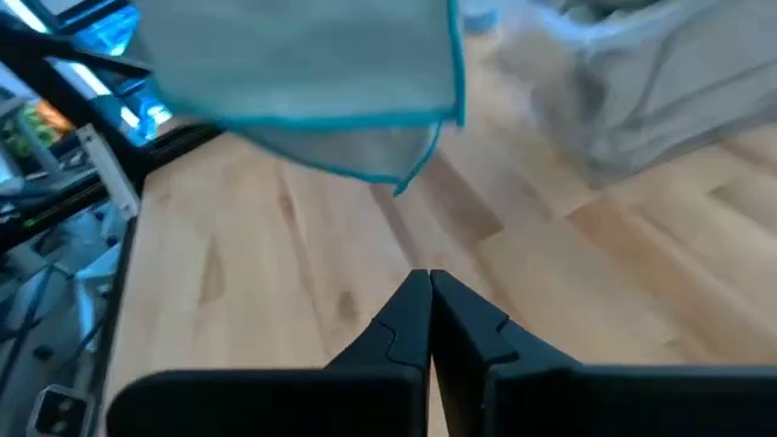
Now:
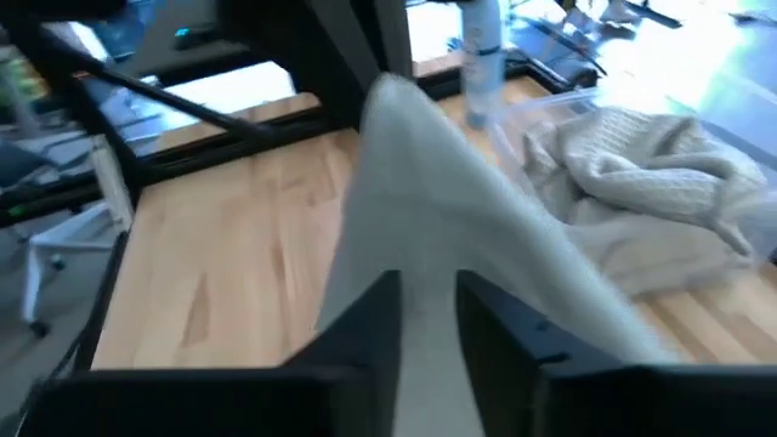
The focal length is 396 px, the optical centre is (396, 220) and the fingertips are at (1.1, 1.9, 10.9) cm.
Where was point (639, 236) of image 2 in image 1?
[697, 12]
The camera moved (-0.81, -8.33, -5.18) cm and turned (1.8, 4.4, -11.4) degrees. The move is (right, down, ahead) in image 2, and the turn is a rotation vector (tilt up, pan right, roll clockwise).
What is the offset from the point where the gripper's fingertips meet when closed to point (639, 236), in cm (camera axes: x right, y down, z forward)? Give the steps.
Match in image 1: (697, 12)
Lens distortion: small
Without the rotation = (697, 12) rotated by (-1.8, -4.4, 11.4) degrees = (679, 94)
Disparity in y = 94 − 236 = -142 px
Pixels from centre = 94 − 220 = -126 px
Depth = (focal length × move down − pixels from centre × move ahead) ÷ disparity = (396 × (-8.33) − (-126) × (-5.18)) ÷ (-142) = (-3298.68 − 652.68) ÷ (-142) = -3951.36 ÷ (-142) = 27.8 cm
Right of the camera = (x − centre x) × depth ÷ focal length = (639 − 396) × 27.8 ÷ 396 = 17.1 cm
Down from the camera = (y − centre y) × depth ÷ focal length = (236 − 220) × 27.8 ÷ 396 = 1.1 cm
Offset = (right, down, depth) − fingertips = (17.1, 1.1, 27.8) − (1.1, 1.9, 10.9) = (16.0, -0.8, 16.9) cm
Between the fingers? no
